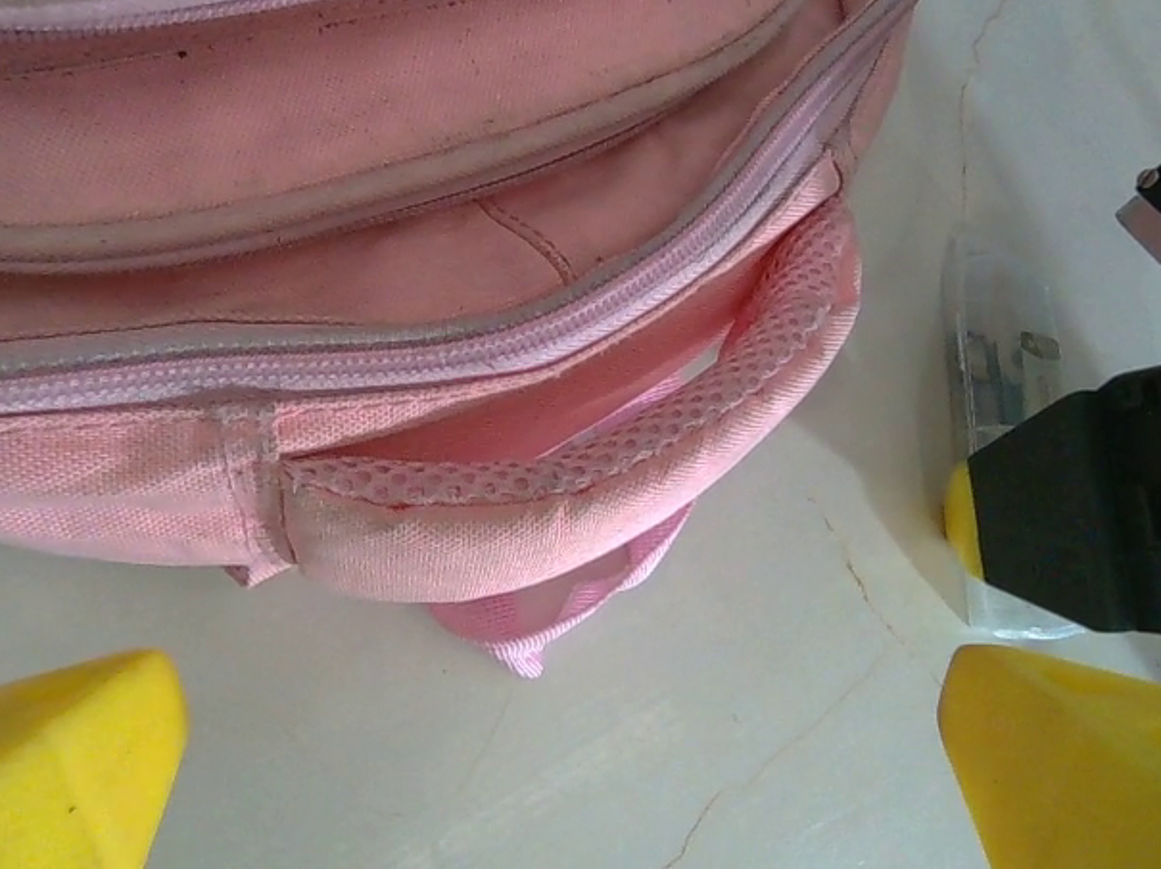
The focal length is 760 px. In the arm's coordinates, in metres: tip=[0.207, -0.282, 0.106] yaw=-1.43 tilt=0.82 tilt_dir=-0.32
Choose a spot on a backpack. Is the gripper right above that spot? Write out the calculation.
Backpack: at (413, 236)
Where the gripper would land: (397, 646)
Gap right in the picture ≈ -0.014 m (measured in the arm's xy plane; from this camera angle, the point appears right of the landing spot)
Gap up in the picture ≈ 0.070 m
Picture right, in the arm's axes = (cos(yaw), sin(yaw)) = (cos(-1.43), sin(-1.43)) = (0.140, -0.990)
Picture up, in the arm's axes = (-sin(yaw), cos(yaw)) = (0.990, 0.140)
Move = gap right * picture right + gap up * picture up = -0.014 * (0.140, -0.990) + 0.070 * (0.990, 0.140) = (0.067, 0.024) m
New position = tip + move = (0.207, -0.282) + (0.067, 0.024) = (0.274, -0.258) m
Length of the move = sqrt(0.067^2 + 0.024^2) = 0.071 m
Lined up (within 0.02 m)? 0.071 >= 0.02, so no
